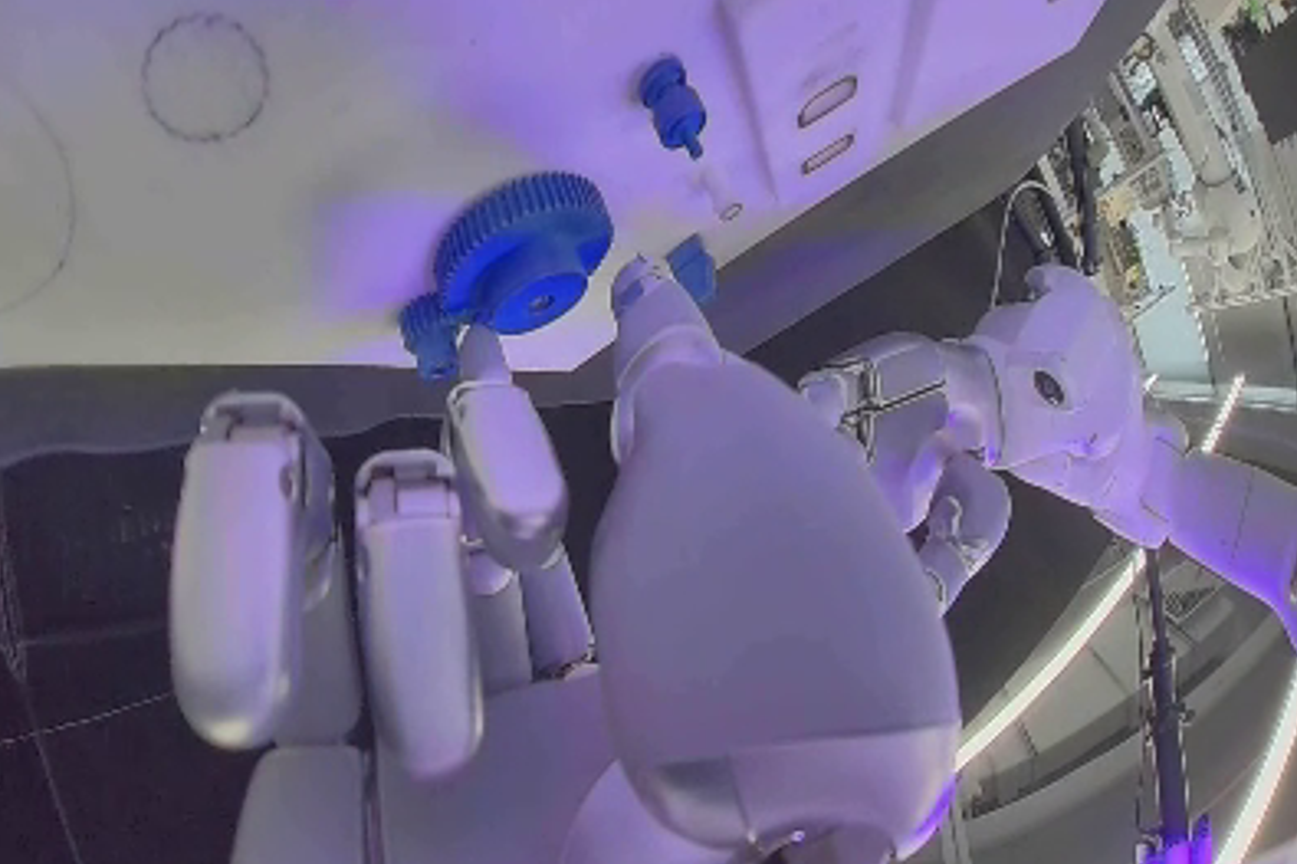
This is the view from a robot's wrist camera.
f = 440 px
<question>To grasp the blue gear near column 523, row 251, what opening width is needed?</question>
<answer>0.06 m</answer>
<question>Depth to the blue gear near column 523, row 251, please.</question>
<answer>0.13 m</answer>
